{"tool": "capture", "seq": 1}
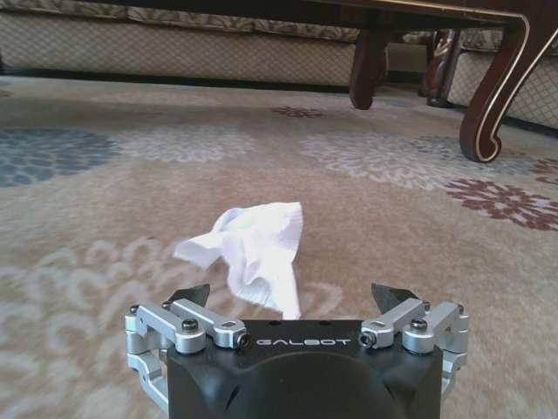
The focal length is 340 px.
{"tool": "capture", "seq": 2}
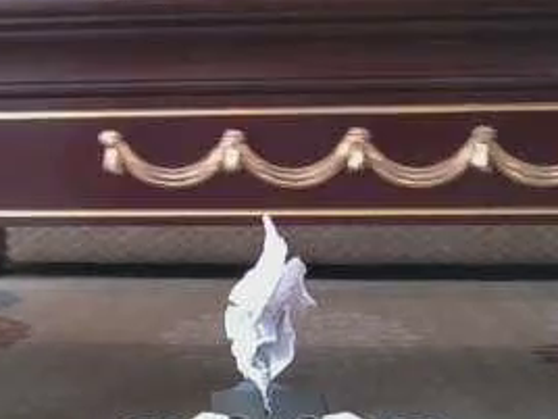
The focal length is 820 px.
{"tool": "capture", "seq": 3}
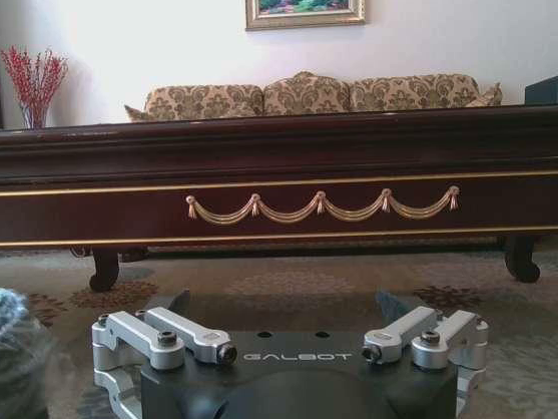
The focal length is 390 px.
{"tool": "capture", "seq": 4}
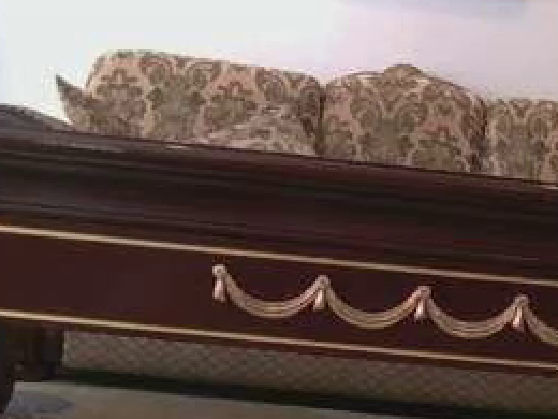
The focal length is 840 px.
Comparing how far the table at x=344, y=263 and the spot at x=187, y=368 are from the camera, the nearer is the table at x=344, y=263.
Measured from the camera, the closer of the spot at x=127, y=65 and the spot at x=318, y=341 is the spot at x=318, y=341.
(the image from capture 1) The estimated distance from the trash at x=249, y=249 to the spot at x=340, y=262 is 11.7 cm.
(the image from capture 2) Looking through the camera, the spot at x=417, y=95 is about 71.6 cm away.
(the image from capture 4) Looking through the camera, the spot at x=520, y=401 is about 200.0 cm away.
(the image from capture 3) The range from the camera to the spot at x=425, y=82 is 234.4 cm.
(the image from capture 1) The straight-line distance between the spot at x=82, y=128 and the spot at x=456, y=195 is 85.2 cm.
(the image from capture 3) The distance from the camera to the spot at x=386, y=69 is 263.2 cm.
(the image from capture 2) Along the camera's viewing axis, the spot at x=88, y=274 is 194.8 cm out.
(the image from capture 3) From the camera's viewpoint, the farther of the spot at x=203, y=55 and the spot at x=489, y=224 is the spot at x=203, y=55.
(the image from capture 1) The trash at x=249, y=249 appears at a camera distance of 34.5 cm.
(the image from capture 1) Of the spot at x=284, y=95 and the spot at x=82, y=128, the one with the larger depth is the spot at x=284, y=95.
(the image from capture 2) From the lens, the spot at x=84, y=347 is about 138.3 cm away.
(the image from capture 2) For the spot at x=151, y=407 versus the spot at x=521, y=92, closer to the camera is the spot at x=521, y=92.
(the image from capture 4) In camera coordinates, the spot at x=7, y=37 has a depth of 309.1 cm.
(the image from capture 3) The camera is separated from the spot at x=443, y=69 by 262.0 cm.
